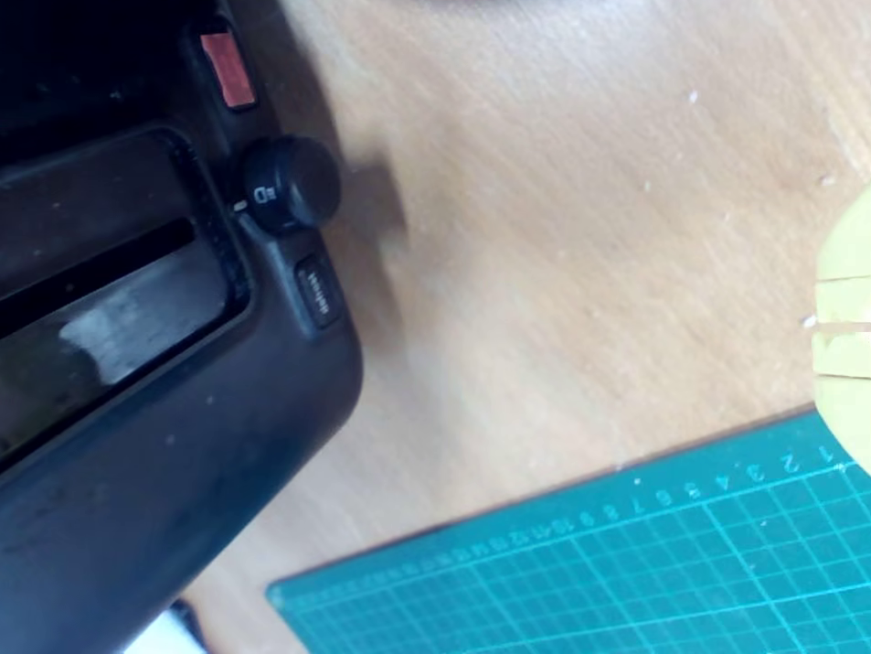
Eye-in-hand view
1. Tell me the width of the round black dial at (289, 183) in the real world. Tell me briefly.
I'd estimate 3.4 cm.
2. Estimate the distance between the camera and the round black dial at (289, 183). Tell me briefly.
It's about 22.7 cm away.
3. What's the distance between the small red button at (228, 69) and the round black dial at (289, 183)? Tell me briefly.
~4.2 cm
